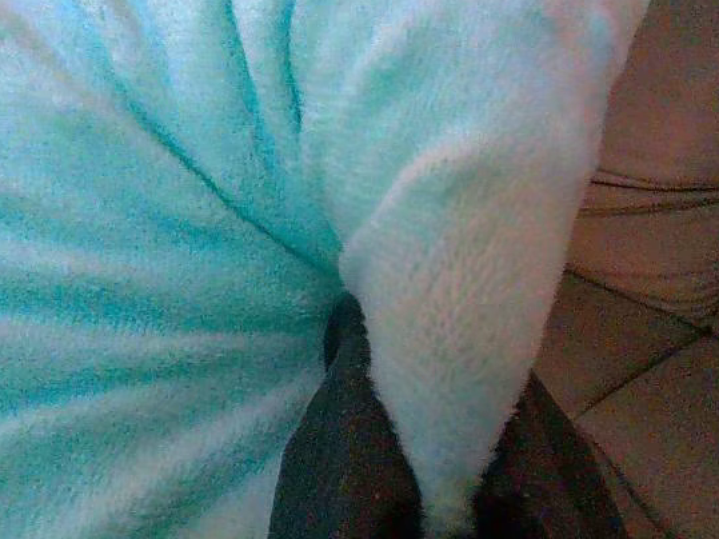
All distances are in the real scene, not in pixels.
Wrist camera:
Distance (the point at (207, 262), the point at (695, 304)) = 84.6 centimeters.
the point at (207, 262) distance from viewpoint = 9.3 centimeters.
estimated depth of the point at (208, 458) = 8.5 centimeters.
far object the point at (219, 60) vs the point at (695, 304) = The point at (695, 304).
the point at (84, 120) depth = 9.1 centimeters.
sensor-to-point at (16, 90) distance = 9.1 centimeters.
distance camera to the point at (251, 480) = 8.7 centimeters.
